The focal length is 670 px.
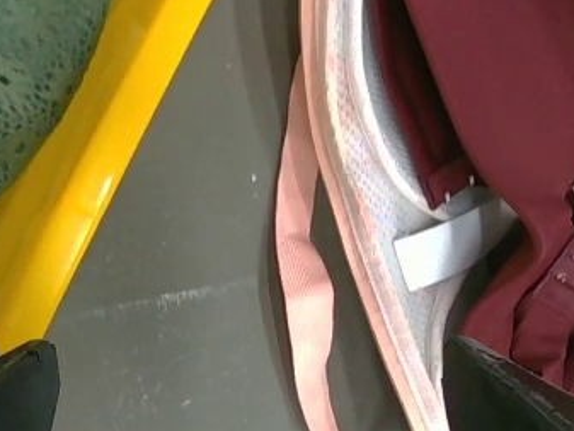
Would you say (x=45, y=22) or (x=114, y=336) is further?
(x=114, y=336)

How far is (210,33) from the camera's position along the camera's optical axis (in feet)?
0.860

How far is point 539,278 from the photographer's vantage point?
1.038 feet

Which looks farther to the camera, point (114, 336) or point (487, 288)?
point (487, 288)

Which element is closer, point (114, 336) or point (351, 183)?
point (114, 336)

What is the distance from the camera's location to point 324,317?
0.888 feet

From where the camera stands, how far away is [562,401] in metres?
0.105

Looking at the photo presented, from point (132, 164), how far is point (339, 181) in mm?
80

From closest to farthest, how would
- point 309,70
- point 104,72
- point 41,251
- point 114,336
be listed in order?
point 41,251
point 104,72
point 114,336
point 309,70

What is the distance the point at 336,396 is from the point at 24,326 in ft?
0.549

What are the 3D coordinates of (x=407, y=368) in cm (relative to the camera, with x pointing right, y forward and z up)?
(4.8, 26.4, -6.1)

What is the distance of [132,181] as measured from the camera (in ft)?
0.791

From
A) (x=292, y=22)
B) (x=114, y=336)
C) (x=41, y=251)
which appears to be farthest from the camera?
(x=292, y=22)

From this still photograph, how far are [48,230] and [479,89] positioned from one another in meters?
0.162

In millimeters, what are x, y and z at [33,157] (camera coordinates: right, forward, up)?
(-72, 187, 16)

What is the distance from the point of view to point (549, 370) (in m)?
0.322

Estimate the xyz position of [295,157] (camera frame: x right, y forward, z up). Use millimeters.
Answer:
(3, 279, 23)

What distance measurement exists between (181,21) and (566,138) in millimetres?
161

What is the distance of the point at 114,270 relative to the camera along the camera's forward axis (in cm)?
23.6

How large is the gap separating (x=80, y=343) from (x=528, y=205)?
17.2 centimetres

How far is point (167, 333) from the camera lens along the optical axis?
0.809ft

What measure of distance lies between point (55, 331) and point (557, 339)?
0.779 ft

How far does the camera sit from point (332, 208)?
0.270 metres
